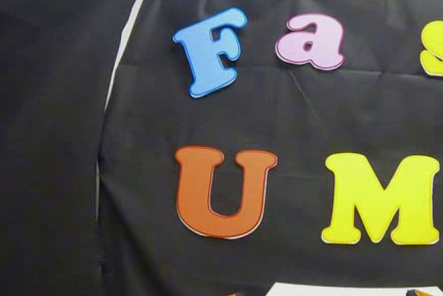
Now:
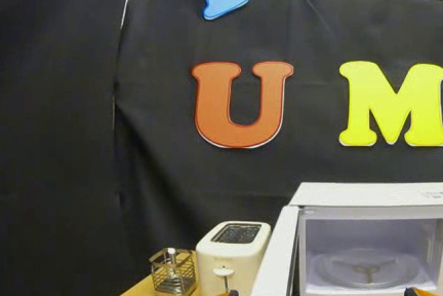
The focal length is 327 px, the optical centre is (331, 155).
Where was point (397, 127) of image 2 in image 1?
[383, 225]
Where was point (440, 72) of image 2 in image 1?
[434, 164]
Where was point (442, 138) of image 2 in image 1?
[431, 236]
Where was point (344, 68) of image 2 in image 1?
[330, 160]
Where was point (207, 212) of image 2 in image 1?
[187, 293]
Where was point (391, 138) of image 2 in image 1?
[376, 236]
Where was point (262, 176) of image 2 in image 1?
[241, 266]
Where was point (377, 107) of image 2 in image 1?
[363, 203]
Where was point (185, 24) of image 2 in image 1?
[171, 100]
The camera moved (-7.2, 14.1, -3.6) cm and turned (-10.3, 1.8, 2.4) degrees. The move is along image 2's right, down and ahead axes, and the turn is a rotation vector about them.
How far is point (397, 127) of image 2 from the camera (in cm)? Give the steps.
In image 1: (383, 225)
Lens distortion: too large to triangulate
Depth by eye ≈ 94.8 cm
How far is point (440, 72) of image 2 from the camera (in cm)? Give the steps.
In image 1: (434, 164)
Lens distortion: too large to triangulate
Depth by eye ≈ 95.0 cm
